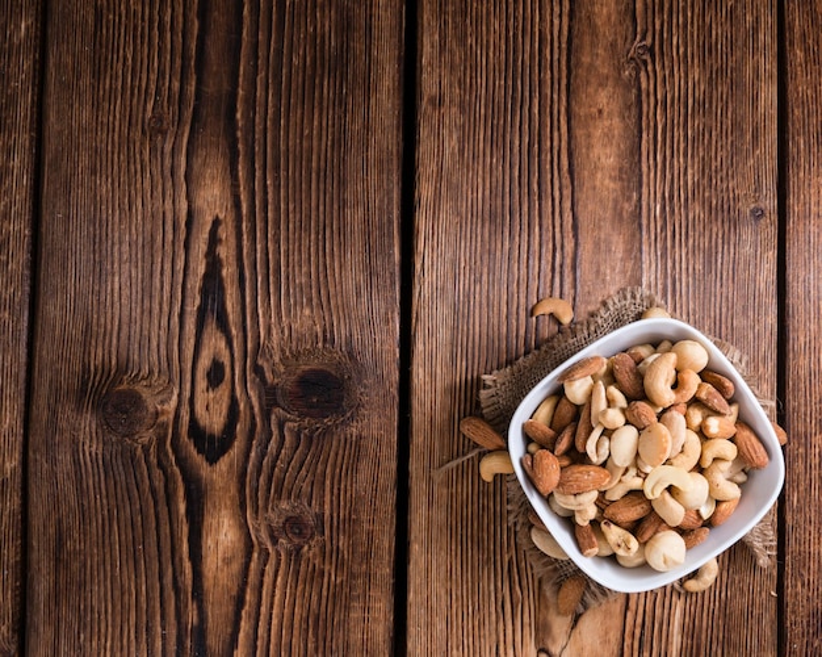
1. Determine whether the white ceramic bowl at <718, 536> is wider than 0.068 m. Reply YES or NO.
YES
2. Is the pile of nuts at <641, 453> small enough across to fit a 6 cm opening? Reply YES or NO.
NO
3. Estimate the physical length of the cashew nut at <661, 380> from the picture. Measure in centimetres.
2.2 cm
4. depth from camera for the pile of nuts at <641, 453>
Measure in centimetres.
52.7 cm
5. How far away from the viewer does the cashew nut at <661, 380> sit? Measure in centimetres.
52.6 cm
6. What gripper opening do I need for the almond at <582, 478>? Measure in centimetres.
1.2 cm
